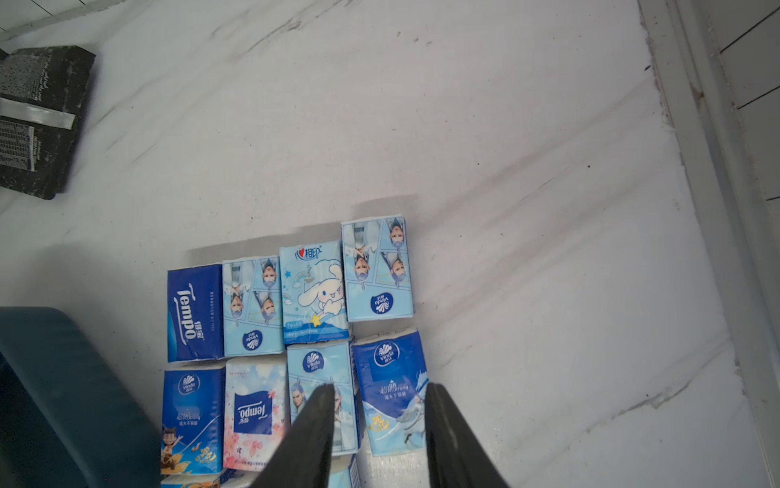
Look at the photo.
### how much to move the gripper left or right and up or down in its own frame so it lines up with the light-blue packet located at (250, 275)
4.2 inches left / 1.3 inches down

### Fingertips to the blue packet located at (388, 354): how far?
4.3 inches

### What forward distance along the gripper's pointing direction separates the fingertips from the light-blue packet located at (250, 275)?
5.0 inches

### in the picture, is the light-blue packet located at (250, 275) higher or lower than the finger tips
higher

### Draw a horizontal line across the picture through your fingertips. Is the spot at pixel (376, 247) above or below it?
above

